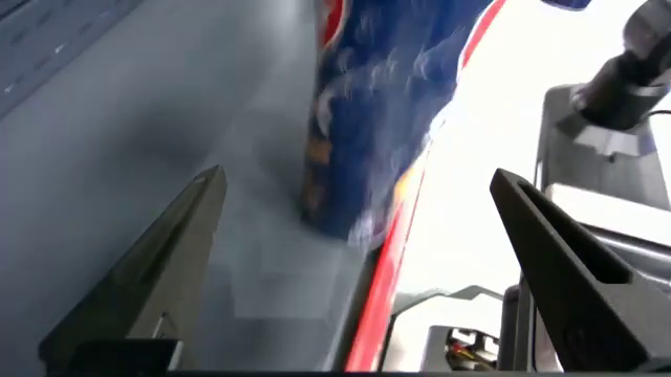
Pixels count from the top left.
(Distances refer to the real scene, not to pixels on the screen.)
Euclidean distance the point at column 402, row 107 to the point at column 240, row 207: 143 mm
range the can at column 366, row 125 to the point at column 171, row 254: 92 mm
the point at column 345, row 293-the can at column 366, row 125 closer to camera: The can at column 366, row 125
real distance the point at column 118, row 103 to the point at column 276, row 28: 160 mm
the point at column 272, row 138 depth estimate: 268 mm
